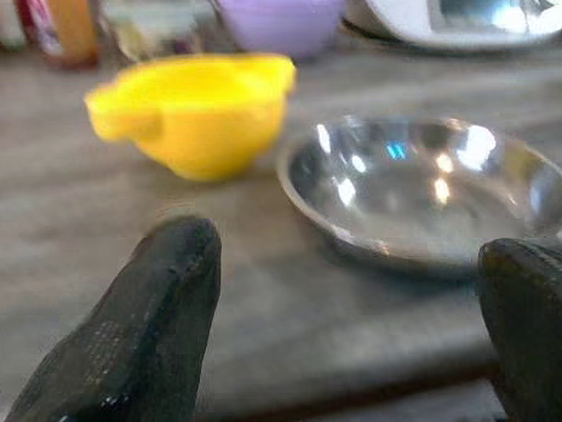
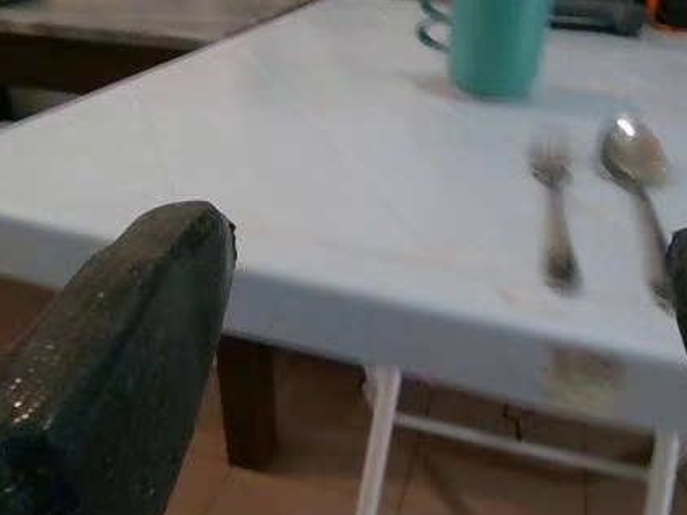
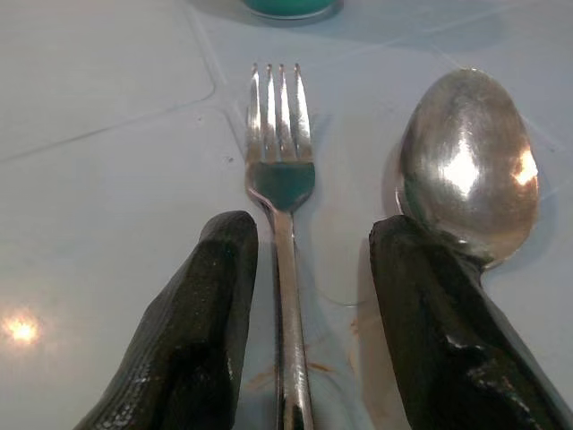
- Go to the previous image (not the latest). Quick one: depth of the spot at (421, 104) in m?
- About 0.498 meters.
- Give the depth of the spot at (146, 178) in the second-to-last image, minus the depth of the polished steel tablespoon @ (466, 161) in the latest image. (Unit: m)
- 0.269 meters.
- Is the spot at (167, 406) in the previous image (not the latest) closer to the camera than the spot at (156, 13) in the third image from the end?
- Yes.
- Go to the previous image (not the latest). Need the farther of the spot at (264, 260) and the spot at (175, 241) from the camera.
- The spot at (264, 260).
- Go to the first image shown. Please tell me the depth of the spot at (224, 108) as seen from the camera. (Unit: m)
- About 0.282 meters.
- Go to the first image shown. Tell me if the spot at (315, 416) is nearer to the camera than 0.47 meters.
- Yes.
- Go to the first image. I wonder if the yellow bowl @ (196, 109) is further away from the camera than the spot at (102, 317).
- Yes.
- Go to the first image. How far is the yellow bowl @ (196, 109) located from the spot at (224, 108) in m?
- About 0.015 meters.
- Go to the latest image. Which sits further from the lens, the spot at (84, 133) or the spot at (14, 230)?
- The spot at (84, 133).
